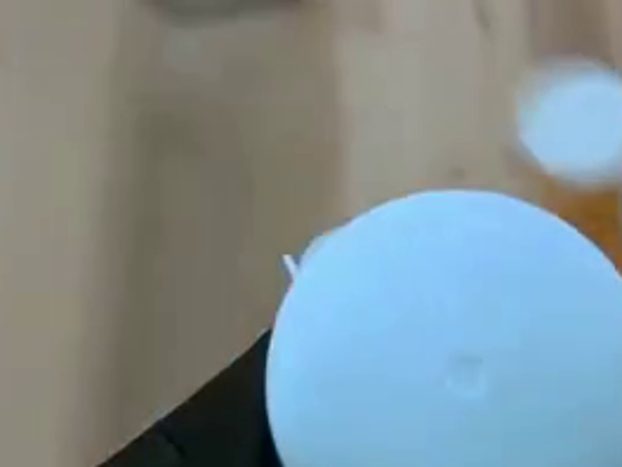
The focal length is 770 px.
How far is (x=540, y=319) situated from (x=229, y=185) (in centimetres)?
31.8

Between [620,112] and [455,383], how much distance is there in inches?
8.94

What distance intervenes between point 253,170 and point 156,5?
12.8cm

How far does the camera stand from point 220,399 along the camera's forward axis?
3.26 inches

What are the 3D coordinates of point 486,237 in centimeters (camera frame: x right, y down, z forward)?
(1.8, 0.0, 7.7)

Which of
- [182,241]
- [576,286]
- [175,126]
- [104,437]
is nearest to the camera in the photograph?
[576,286]

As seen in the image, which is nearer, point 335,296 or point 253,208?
point 335,296

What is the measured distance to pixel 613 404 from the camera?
0.071m

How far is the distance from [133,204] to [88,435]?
0.378 feet

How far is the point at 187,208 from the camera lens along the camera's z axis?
386 mm

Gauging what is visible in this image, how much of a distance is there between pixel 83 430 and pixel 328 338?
0.315m

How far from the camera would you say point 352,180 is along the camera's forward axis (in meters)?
0.365

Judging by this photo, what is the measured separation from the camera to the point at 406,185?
355mm

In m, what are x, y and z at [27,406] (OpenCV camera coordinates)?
(-0.135, 0.083, 0.373)

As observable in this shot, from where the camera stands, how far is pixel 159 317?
1.212 ft

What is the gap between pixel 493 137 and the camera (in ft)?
1.151

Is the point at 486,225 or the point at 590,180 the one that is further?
the point at 590,180

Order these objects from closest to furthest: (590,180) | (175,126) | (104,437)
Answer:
(590,180)
(104,437)
(175,126)

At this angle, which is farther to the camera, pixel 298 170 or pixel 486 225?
pixel 298 170

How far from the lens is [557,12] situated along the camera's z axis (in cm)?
36.4

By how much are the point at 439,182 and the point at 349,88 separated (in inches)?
2.80

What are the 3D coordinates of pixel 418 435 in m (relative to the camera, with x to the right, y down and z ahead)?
(0.010, 0.019, 0.071)

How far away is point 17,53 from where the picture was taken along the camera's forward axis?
18.01 inches
